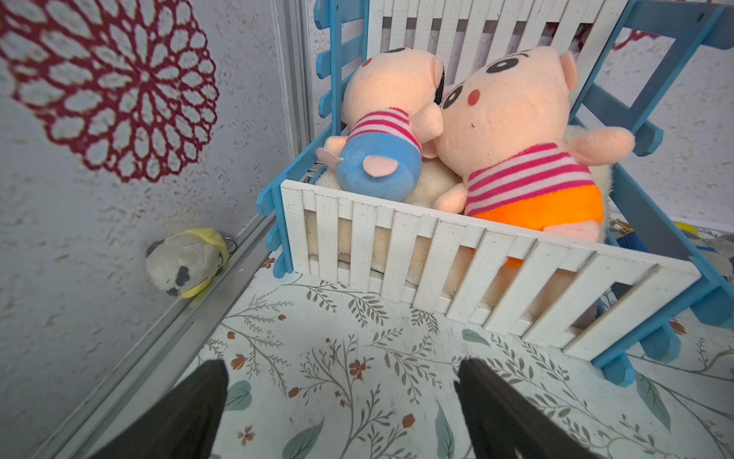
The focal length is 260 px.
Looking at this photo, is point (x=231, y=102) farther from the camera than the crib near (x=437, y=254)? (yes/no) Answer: Yes
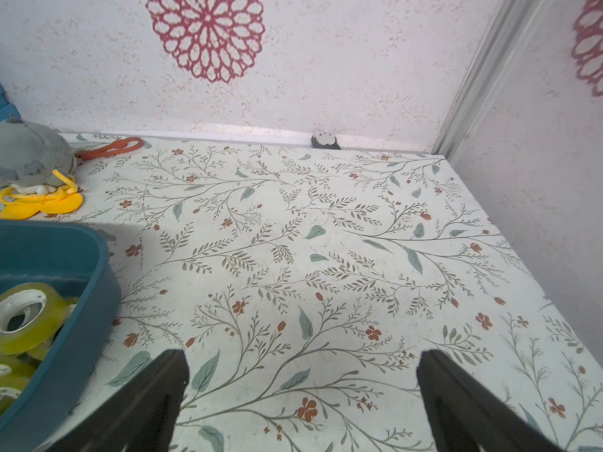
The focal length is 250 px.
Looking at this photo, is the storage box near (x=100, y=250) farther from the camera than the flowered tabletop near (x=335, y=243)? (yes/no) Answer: No
